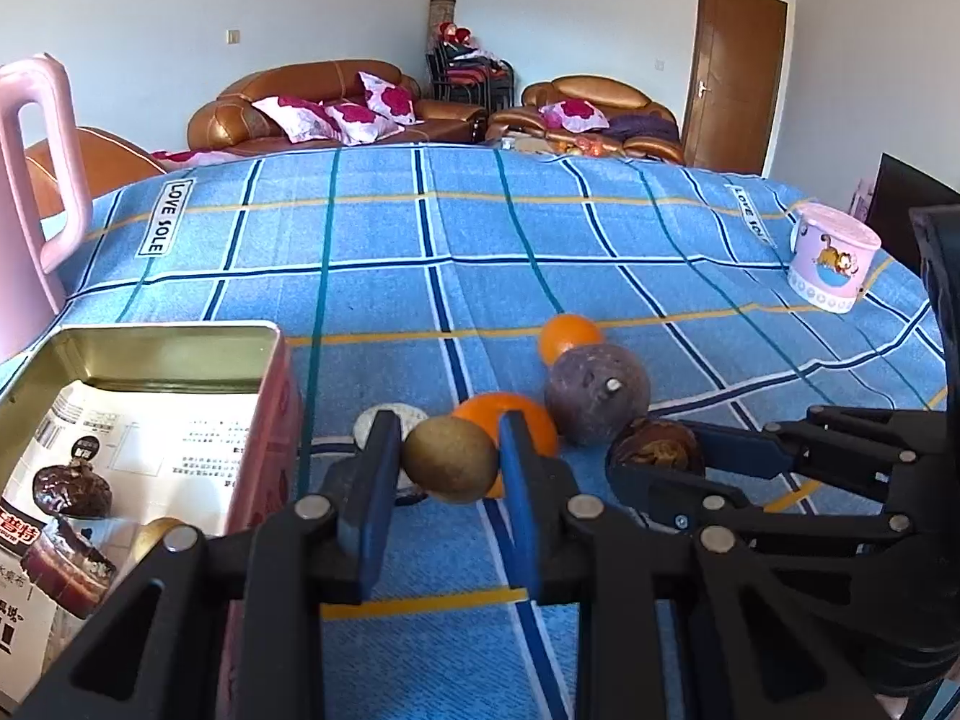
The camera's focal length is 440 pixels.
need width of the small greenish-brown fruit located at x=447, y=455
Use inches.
1.0 inches
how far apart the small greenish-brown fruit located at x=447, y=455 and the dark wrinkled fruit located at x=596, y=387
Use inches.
3.5 inches
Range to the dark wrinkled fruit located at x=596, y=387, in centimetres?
17.4 centimetres
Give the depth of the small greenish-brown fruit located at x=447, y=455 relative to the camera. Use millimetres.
110 millimetres
